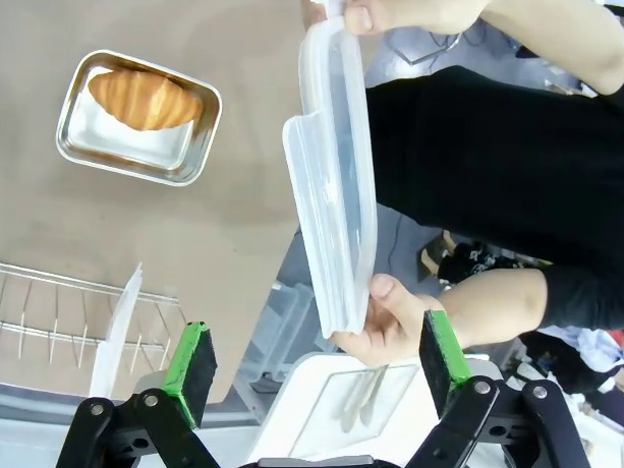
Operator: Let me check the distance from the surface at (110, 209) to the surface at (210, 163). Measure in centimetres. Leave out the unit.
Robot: 14.9
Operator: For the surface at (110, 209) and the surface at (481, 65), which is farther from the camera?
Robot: surface at (481, 65)
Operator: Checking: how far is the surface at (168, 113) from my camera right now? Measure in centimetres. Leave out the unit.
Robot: 39.9
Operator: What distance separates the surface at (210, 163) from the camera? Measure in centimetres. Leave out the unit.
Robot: 49.0
